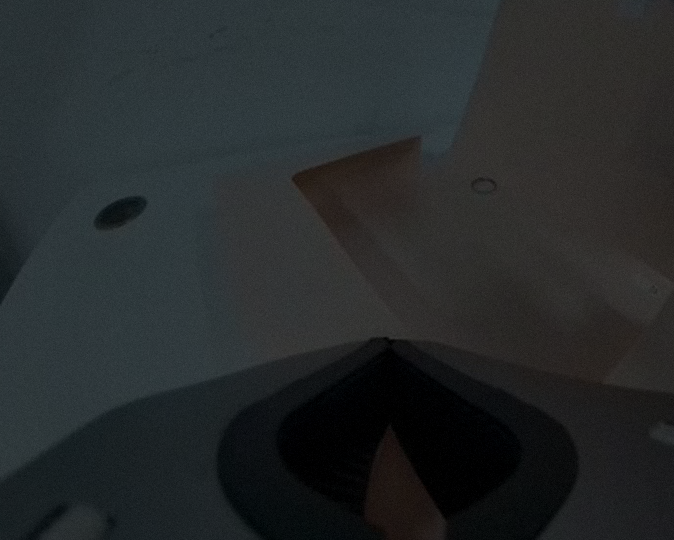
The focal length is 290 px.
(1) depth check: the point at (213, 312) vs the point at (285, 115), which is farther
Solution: point at (285, 115)
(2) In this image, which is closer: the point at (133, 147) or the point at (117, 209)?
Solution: point at (117, 209)
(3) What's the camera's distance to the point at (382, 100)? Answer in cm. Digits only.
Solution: 42.2
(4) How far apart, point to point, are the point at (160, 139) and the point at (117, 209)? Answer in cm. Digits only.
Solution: 12.8
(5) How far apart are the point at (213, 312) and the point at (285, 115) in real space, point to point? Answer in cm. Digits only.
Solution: 31.9
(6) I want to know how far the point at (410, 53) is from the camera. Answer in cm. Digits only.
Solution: 37.6
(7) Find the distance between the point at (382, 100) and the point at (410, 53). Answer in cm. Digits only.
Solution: 9.2
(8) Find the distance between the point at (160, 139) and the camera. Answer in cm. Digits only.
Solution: 37.9
